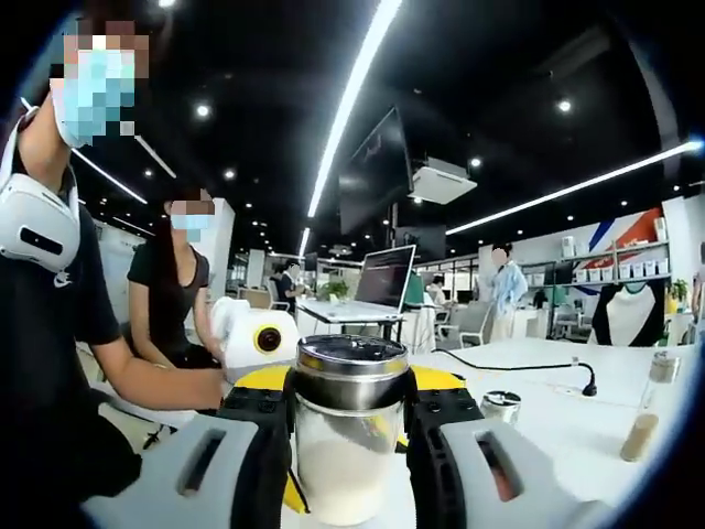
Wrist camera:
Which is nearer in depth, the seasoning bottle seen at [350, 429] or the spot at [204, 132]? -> Should be the seasoning bottle seen at [350, 429].
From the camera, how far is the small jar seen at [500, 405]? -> Close to 6.0 inches.
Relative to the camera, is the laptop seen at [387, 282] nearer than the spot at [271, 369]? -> no
